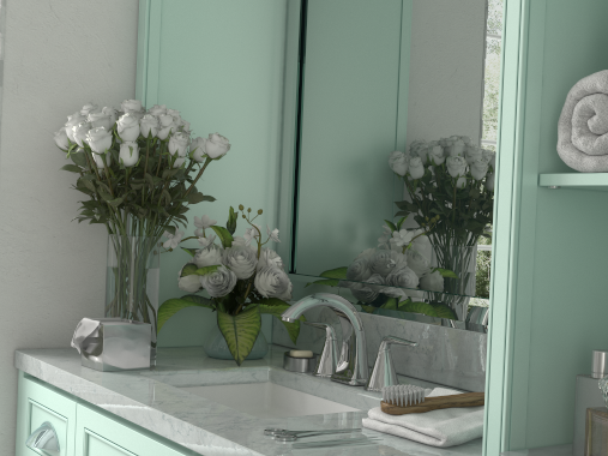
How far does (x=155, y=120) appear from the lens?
2.58 meters

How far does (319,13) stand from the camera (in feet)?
9.71

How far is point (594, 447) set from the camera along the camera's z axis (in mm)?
12915

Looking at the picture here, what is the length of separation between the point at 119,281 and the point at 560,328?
131 cm

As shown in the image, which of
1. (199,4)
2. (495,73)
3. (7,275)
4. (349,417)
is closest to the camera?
(349,417)

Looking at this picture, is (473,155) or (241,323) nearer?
(473,155)

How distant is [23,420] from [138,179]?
672 mm

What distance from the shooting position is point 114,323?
8.33 feet

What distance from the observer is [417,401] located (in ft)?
6.22

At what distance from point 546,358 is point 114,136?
1.42 meters

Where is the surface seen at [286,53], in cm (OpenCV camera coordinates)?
(-5, -50, 308)

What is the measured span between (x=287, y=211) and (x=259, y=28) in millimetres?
527

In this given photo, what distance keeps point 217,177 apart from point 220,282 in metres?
0.44

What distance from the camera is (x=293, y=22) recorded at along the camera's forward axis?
10.0 feet

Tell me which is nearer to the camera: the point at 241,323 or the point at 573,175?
the point at 573,175

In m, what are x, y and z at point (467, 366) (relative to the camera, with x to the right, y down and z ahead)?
(0.36, 0.31, 2.34)

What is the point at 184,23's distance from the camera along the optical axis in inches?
115

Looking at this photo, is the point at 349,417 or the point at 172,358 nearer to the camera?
the point at 349,417

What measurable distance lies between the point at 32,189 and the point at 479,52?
1205 millimetres

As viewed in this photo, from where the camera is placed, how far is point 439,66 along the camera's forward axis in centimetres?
248

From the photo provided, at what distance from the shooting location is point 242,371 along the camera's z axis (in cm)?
261

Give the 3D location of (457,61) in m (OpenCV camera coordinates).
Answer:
(0.35, -0.38, 2.42)

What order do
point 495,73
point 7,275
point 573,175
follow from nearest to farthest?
point 573,175
point 495,73
point 7,275
